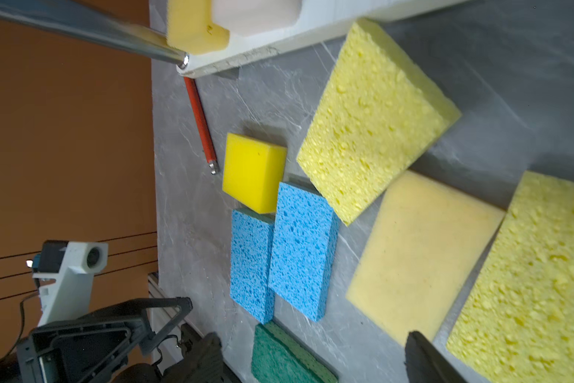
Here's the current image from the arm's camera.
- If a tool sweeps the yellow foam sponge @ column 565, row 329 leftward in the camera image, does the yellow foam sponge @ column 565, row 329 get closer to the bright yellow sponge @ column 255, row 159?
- yes
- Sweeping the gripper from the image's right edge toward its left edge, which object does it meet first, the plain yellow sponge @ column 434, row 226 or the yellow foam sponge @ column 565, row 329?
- the yellow foam sponge
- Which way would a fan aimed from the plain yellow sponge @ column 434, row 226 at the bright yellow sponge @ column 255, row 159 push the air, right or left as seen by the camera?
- left
